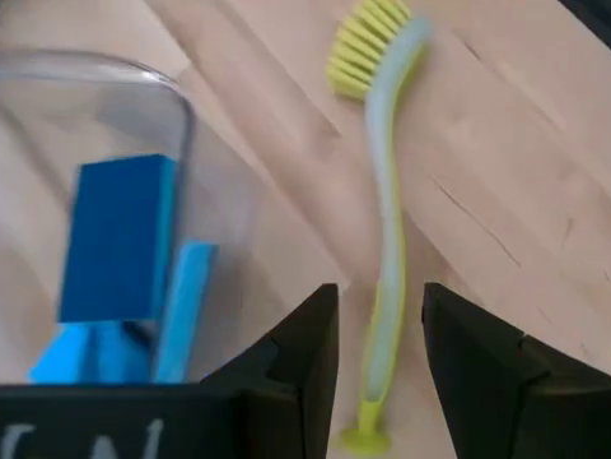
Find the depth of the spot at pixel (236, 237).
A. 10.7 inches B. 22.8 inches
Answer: A
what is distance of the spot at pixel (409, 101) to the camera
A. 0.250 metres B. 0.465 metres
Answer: A
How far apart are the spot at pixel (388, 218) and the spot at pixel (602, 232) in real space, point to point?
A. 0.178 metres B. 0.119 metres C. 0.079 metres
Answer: B
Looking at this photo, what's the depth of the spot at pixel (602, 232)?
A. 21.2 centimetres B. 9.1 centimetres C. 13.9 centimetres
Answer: A
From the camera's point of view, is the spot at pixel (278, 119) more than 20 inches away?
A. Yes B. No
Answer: B
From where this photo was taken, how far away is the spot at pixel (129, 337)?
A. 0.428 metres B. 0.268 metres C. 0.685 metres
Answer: B
